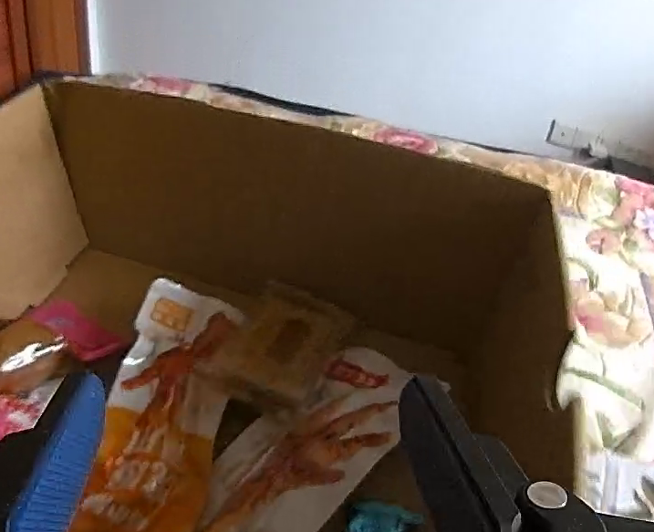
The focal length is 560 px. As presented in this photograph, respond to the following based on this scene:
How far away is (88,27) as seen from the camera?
1.95 m

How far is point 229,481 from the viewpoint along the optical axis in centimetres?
24.6

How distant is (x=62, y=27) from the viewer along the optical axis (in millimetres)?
1774

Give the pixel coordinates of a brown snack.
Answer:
(12, 360)

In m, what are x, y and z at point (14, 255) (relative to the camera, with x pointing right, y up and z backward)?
(-0.186, 0.004, -0.300)

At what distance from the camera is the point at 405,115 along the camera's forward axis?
6.314 ft

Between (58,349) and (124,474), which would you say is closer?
(124,474)

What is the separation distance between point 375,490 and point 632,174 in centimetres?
182.4

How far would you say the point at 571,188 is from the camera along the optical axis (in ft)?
3.44

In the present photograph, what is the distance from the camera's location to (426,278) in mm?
314

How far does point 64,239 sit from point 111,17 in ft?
6.48

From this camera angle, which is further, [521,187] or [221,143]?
[221,143]

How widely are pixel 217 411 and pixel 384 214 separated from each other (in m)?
0.13

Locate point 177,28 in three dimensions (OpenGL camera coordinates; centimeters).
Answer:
(-54.5, 88.9, -191.9)

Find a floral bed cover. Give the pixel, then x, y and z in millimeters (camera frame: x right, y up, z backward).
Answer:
(650,251), at (621, 18, -945)

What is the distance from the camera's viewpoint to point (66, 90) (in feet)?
0.99

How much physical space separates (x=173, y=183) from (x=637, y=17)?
178.0cm

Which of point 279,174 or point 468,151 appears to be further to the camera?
point 468,151

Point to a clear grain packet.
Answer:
(285, 347)

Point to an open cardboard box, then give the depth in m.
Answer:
(313, 214), 0.310 m

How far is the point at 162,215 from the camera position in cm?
33.8
